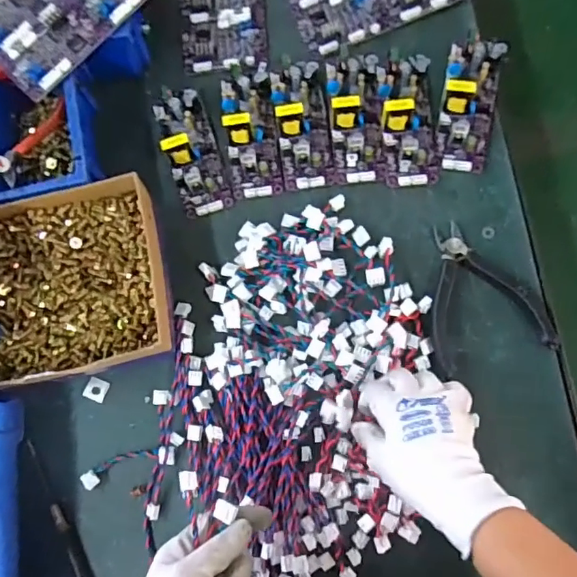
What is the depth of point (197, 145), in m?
0.519
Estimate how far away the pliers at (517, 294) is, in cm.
50.5
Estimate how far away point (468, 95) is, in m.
0.503
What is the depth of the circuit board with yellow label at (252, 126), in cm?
53.2
